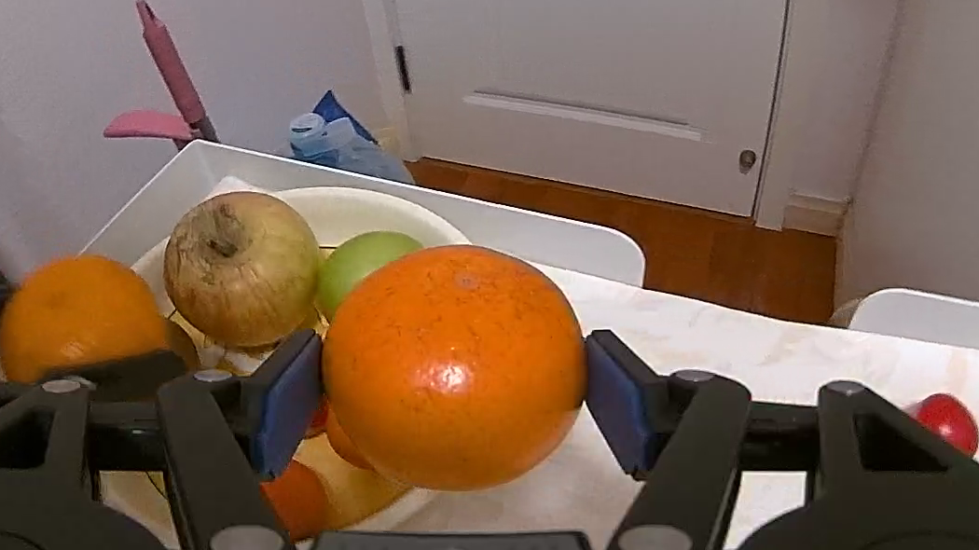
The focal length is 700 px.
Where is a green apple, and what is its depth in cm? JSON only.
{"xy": [343, 263], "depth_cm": 29.1}
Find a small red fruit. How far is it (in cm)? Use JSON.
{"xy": [944, 414], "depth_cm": 21.8}
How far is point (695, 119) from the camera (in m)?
1.244
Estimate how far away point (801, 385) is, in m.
0.267
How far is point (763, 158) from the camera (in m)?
1.226
